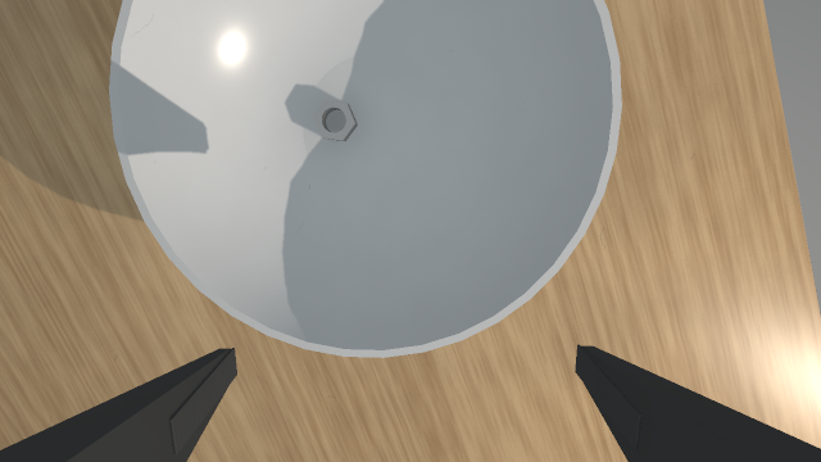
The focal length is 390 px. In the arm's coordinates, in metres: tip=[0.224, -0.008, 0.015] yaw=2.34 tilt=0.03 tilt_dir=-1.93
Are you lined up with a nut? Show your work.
Nut: pixel (326, 112)
Where the gripper would land: (408, 286)
Gap right in the picture ~ -0.036 m
Gap up in the picture ~ 0.075 m
Picture right, in the arm's axes = (cos(yaw), sin(yaw)) = (cos(2.34), sin(2.34)) = (-0.696, 0.718)
Picture up, in the arm's axes = (-sin(yaw), cos(yaw)) = (-0.718, -0.696)
Move = gap right * picture right + gap up * picture up = -0.036 * (-0.696, 0.718) + 0.075 * (-0.718, -0.696) = (-0.029, -0.078) m
New position = tip + move = (0.224, -0.008) + (-0.029, -0.078) = (0.195, -0.086) m
Length of the move = sqrt((-0.029)**2 + (-0.078)**2) = 0.083 m
Lined up (within 0.02 m)? 0.083 >= 0.02, so no
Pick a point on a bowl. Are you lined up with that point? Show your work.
Bowl: pixel (384, 204)
Where the gripper would land: (408, 286)
Gap right in the picture ~ -0.012 m
Gap up in the picture ~ 0.034 m
Picture right, in the arm's axes = (cos(yaw), sin(yaw)) = (cos(2.34), sin(2.34)) = (-0.696, 0.718)
Picture up, in the arm's axes = (-sin(yaw), cos(yaw)) = (-0.718, -0.696)
Move = gap right * picture right + gap up * picture up = -0.012 * (-0.696, 0.718) + 0.034 * (-0.718, -0.696) = (-0.016, -0.032) m
New position = tip + move = (0.224, -0.008) + (-0.016, -0.032) = (0.208, -0.040) m
Length of the move = sqrt((-0.016)**2 + (-0.032)**2) = 0.036 m
Lined up (within 0.02 m)? 0.036 >= 0.02, so no
